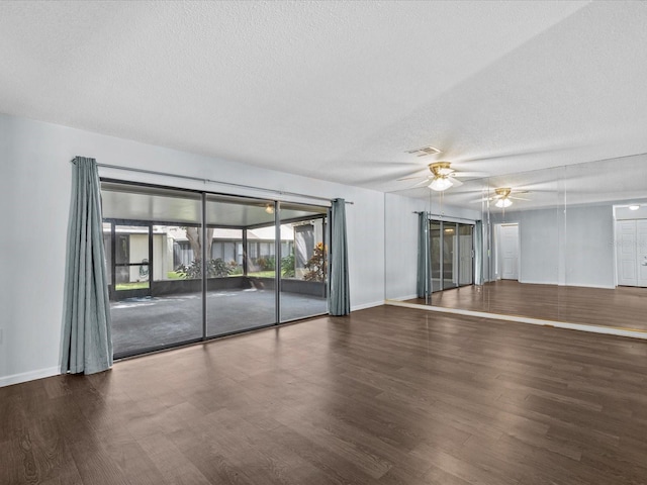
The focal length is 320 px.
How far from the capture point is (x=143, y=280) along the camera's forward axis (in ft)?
18.0

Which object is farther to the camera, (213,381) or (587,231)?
(587,231)

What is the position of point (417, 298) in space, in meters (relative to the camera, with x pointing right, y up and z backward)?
(2.30, -1.38, -7.87)

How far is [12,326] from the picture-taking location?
3.09 m

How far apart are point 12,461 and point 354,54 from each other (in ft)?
10.9

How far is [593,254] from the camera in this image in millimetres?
5355

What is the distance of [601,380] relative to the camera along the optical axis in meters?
3.03

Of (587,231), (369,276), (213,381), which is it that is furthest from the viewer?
(369,276)

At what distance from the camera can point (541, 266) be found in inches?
239

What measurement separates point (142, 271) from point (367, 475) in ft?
15.8

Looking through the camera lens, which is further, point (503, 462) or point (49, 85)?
point (49, 85)

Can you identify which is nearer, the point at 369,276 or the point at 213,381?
the point at 213,381

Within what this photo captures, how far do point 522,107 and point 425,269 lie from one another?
16.9 ft

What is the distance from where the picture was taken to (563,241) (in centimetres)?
546

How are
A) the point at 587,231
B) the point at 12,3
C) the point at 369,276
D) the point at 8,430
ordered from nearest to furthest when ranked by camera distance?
the point at 12,3 → the point at 8,430 → the point at 587,231 → the point at 369,276

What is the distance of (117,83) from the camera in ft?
8.23

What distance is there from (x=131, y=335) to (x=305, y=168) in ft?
11.7

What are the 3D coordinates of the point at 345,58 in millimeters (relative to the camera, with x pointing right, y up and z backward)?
(147, 1247, -2164)

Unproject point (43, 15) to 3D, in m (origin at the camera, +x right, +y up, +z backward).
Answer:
(-1.54, 1.25, -1.76)

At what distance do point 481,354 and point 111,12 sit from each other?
14.8 feet

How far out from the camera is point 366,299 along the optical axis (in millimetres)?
6945

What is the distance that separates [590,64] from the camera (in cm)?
223

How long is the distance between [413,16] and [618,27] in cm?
122
